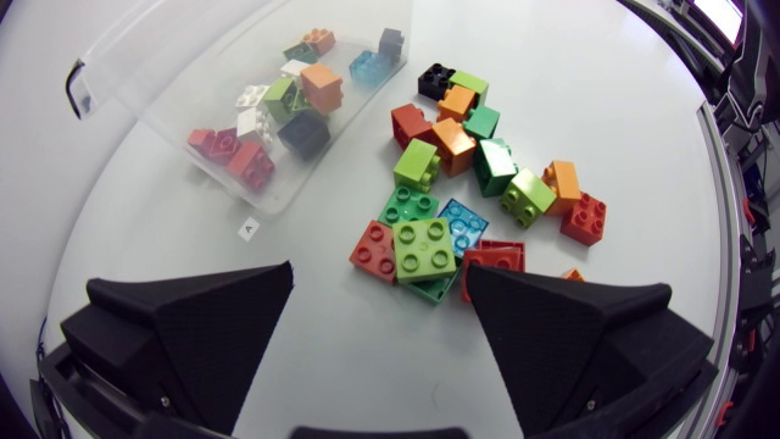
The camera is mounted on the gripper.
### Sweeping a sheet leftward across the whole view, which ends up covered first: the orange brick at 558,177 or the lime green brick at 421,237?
The orange brick

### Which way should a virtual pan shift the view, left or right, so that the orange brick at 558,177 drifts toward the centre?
Right

